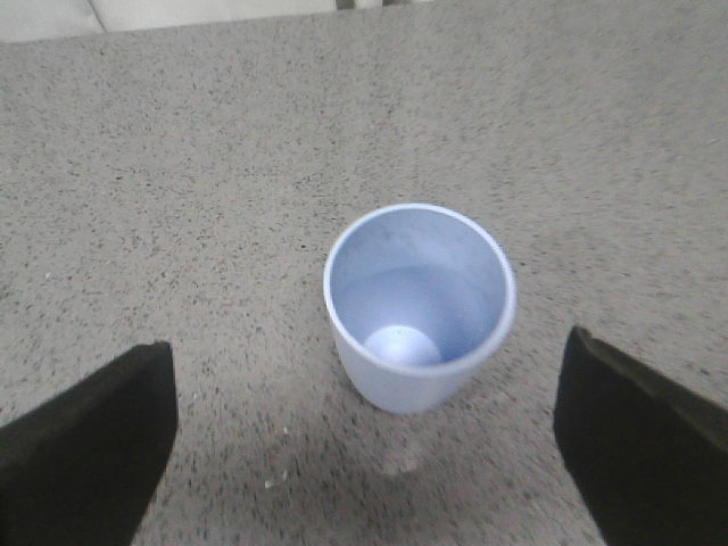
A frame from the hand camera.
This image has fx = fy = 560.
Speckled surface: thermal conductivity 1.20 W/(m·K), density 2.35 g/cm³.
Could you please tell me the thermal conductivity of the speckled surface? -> 1.20 W/(m·K)
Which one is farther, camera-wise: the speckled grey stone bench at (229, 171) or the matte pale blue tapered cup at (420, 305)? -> speckled grey stone bench
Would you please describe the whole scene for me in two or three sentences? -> A pale blue, open-topped cup stands upright on a grey speckled surface. Two dark gripper fingers reach in from the lower left and lower right corners. A strip of something whitish runs along part of the top edge.
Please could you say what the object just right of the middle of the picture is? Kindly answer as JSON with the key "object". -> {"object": "cup"}
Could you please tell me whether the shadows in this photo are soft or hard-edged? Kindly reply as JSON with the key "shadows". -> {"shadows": "soft"}
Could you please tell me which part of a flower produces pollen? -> The anther
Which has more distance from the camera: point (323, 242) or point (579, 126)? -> point (579, 126)
